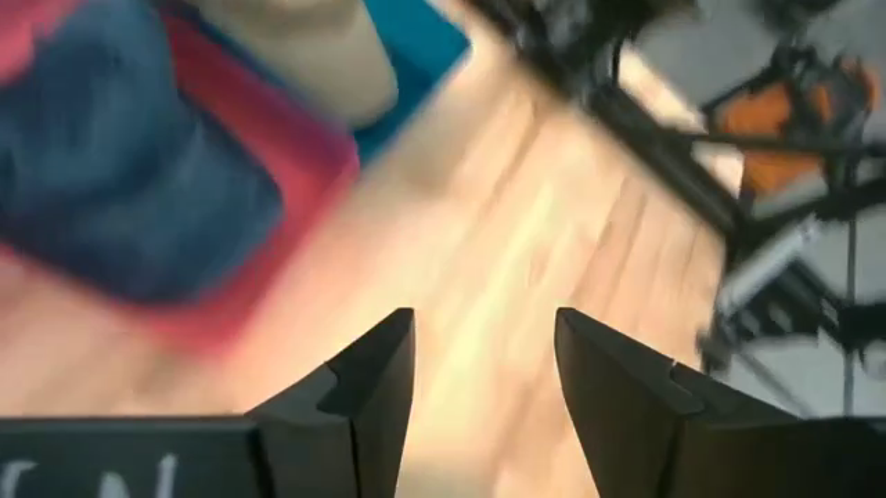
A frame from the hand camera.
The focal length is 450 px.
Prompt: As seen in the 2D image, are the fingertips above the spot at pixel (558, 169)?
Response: no

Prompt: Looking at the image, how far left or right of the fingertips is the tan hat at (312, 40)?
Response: left by 10.7 cm

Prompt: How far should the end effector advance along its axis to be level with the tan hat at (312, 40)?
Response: ~25.2 cm

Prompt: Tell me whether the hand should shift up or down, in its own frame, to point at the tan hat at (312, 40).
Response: up

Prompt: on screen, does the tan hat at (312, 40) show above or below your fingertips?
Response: above

